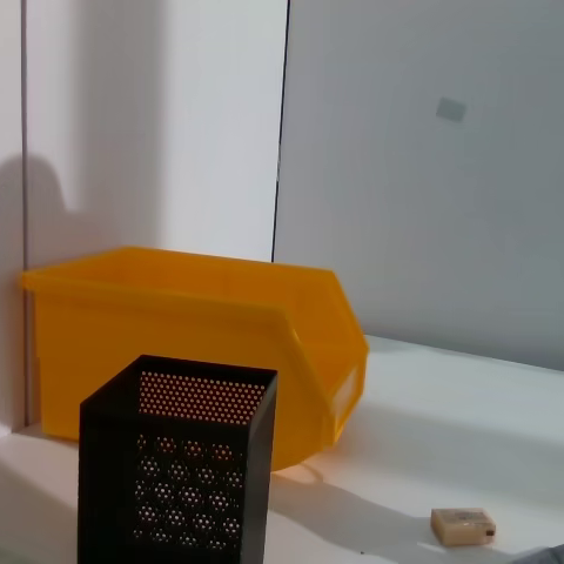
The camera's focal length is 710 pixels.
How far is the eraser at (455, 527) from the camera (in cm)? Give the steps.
Physical size ~ 3.6 cm
Opposite edges: (431, 527), (495, 527)
Size in pixels = 495 - 431 = 64 px
Depth = focal length * physical size / size in pixels = 710 * 3.6 / 64 = 39.9 cm
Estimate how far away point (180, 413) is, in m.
0.37
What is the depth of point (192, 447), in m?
0.29
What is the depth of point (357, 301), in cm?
86.9
